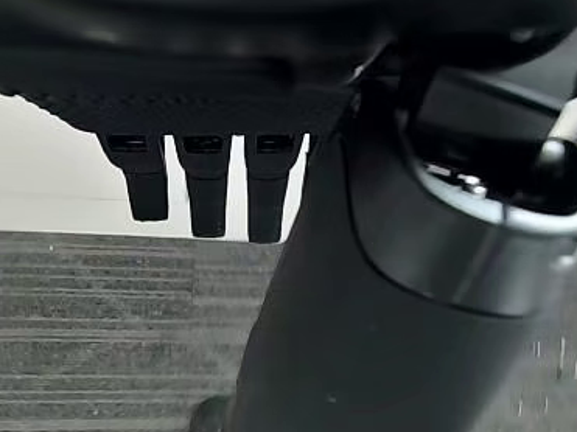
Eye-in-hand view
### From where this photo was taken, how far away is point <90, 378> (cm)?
54.2 cm

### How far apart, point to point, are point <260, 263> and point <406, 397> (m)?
0.585 m

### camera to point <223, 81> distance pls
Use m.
0.061 m

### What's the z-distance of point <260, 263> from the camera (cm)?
65.3 cm

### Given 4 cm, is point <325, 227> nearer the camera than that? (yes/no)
no

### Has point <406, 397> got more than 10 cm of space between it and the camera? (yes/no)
no

